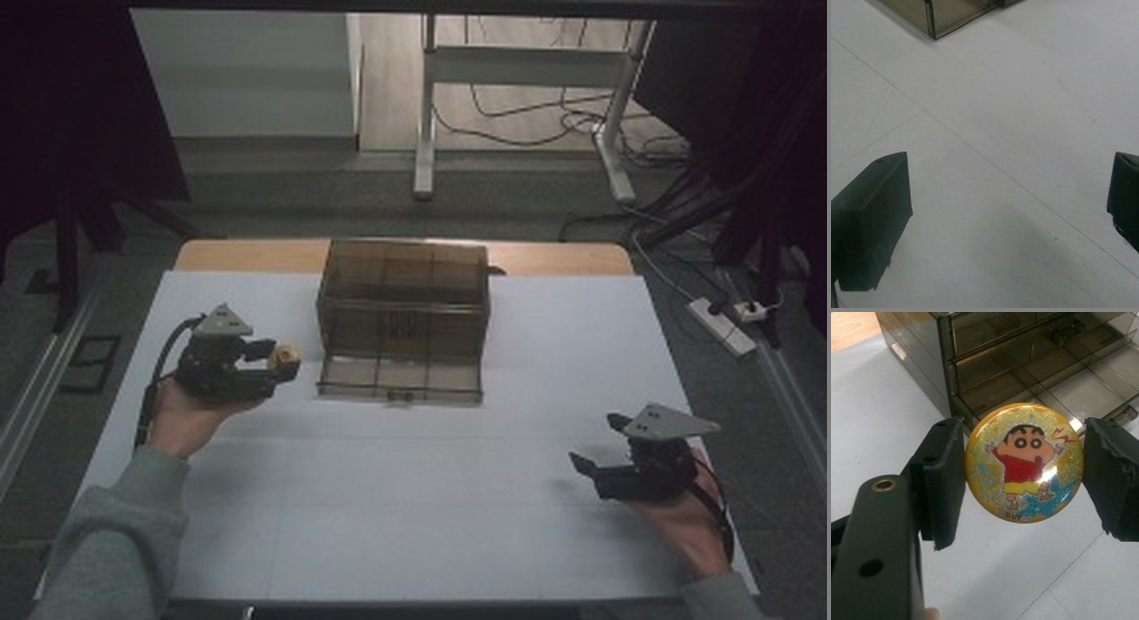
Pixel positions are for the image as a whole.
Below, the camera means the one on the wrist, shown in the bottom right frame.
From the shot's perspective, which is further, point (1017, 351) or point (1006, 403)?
point (1006, 403)

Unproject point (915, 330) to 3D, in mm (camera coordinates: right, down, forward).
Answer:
(-48, -93, 194)

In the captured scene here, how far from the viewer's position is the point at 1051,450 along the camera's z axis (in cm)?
10.3

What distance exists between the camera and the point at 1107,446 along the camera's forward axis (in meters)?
0.09

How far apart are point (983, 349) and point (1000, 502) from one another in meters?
0.13

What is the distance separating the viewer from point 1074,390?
267 mm

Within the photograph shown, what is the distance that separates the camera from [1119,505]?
82 millimetres

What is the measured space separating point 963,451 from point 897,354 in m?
0.21

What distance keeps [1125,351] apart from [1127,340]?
0.041ft

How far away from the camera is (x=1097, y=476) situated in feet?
0.32

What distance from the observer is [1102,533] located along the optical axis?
199 mm

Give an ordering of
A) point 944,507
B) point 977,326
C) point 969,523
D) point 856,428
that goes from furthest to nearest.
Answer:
point 856,428 > point 969,523 > point 977,326 > point 944,507

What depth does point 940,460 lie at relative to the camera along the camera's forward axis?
83 millimetres

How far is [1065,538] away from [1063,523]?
1.2 cm

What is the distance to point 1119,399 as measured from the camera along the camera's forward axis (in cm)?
26.2

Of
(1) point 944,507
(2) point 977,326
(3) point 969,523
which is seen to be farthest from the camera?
(3) point 969,523

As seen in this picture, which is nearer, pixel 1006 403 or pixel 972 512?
pixel 972 512

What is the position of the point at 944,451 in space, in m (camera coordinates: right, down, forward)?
(-0.012, -0.005, 0.088)

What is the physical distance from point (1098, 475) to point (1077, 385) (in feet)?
0.66

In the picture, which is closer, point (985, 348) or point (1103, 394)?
point (985, 348)

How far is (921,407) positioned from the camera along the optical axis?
258mm

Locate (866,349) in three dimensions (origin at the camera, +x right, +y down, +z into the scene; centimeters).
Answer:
(-12.3, -12.1, 29.7)

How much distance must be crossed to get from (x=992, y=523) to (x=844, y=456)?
0.13 m
